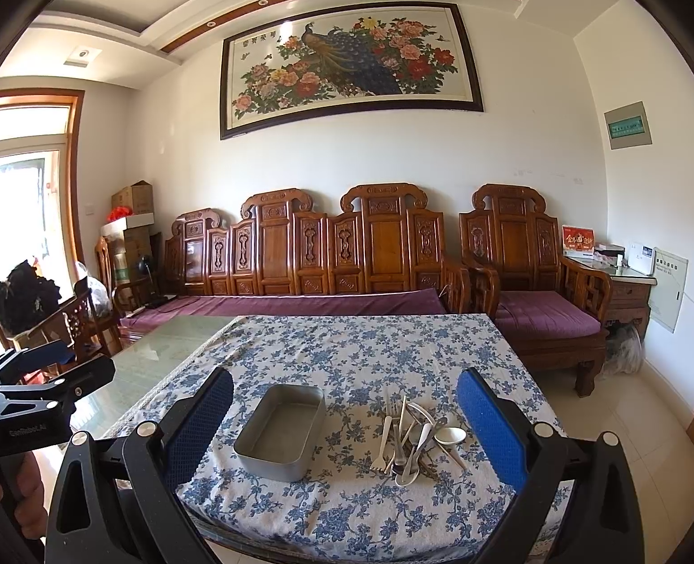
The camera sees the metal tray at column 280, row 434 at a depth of 18.3 inches.
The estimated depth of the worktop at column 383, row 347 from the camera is 30.8 inches.
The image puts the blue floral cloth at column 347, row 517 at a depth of 11.3 inches.
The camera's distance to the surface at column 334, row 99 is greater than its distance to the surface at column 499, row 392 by 38.9 inches.
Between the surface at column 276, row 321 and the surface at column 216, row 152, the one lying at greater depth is the surface at column 216, row 152.
